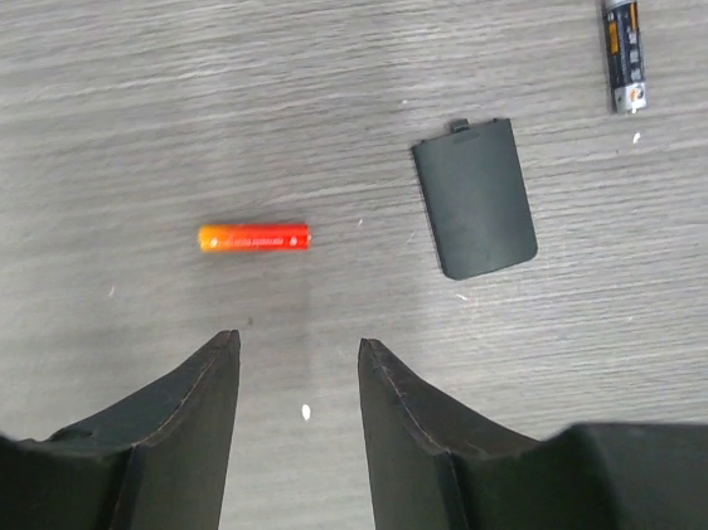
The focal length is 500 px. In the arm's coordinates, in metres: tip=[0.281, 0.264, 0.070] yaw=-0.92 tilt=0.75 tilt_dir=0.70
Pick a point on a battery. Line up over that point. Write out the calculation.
Battery: pixel (625, 53)
Going straight down, the gripper lands at: (306, 315)
Gap right in the image: about 0.117 m
Gap up in the image: about 0.101 m
Image right, in the arm's axes = (cos(yaw), sin(yaw)) = (cos(-0.92), sin(-0.92)) = (0.606, -0.796)
Image up, in the arm's axes = (-sin(yaw), cos(yaw)) = (0.796, 0.606)
Move = gap right * image right + gap up * image up = 0.117 * (0.606, -0.796) + 0.101 * (0.796, 0.606) = (0.151, -0.032) m
Goal = tip + move = (0.281, 0.264) + (0.151, -0.032) = (0.432, 0.232) m
Length of the move = sqrt(0.151^2 + (-0.032)^2) = 0.154 m
Lined up before the move (within 0.02 m)? 0.154 >= 0.02, so no
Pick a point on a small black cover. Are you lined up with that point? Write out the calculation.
Small black cover: pixel (469, 169)
Going straight down, the gripper lands at: (306, 315)
Gap right in the image: about 0.063 m
Gap up in the image: about 0.059 m
Image right, in the arm's axes = (cos(yaw), sin(yaw)) = (cos(-0.92), sin(-0.92)) = (0.606, -0.796)
Image up, in the arm's axes = (-sin(yaw), cos(yaw)) = (0.796, 0.606)
Move = gap right * image right + gap up * image up = 0.063 * (0.606, -0.796) + 0.059 * (0.796, 0.606) = (0.085, -0.014) m
Goal = tip + move = (0.281, 0.264) + (0.085, -0.014) = (0.366, 0.250) m
Length of the move = sqrt(0.085^2 + (-0.014)^2) = 0.086 m
Lined up (within 0.02 m)? 0.086 >= 0.02, so no
